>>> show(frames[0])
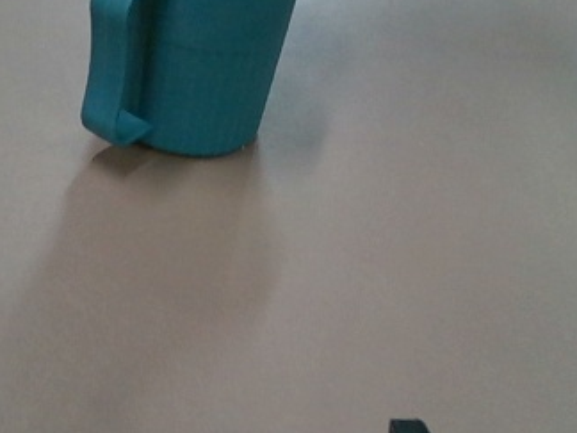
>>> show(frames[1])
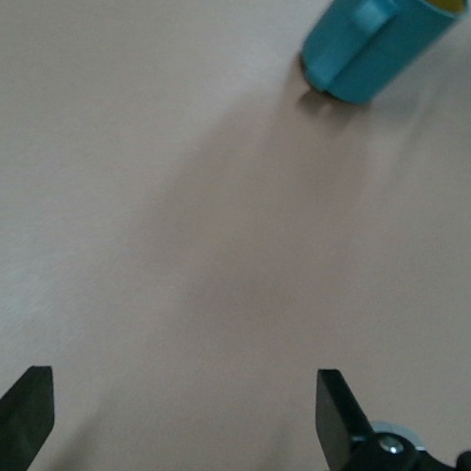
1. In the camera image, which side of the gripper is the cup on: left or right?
right
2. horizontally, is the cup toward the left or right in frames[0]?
left
